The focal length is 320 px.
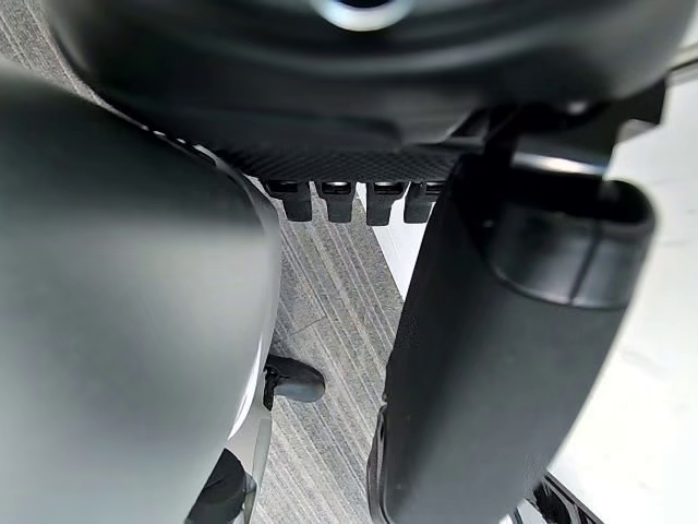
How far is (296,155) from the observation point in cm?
7.2

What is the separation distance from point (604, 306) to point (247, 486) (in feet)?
1.289

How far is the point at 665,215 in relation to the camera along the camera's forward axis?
13.4 cm

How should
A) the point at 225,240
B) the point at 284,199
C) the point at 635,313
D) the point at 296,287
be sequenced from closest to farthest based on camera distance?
1. the point at 225,240
2. the point at 284,199
3. the point at 635,313
4. the point at 296,287

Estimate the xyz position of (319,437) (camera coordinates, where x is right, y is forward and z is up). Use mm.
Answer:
(-101, 662, -321)

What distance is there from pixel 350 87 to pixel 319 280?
1.837 ft

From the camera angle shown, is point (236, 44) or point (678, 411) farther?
point (678, 411)

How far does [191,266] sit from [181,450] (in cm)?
4.0

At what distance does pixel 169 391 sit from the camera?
0.215 feet

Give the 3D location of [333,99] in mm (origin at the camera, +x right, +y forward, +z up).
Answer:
(-5, 48, 26)

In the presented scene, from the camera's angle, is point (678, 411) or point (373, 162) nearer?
point (373, 162)

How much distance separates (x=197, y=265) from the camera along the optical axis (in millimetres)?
64

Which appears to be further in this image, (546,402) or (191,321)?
(191,321)

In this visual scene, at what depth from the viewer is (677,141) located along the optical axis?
118mm

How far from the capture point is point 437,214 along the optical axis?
0.146ft

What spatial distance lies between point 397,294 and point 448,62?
0.609 m

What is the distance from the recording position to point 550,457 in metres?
0.047

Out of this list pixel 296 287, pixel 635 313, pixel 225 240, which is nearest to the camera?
pixel 225 240

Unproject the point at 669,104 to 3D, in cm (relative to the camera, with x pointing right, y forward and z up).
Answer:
(10.5, 11.4, 6.1)

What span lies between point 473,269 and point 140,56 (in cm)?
5.2

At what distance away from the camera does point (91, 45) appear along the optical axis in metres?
0.043

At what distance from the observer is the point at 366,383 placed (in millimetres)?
667
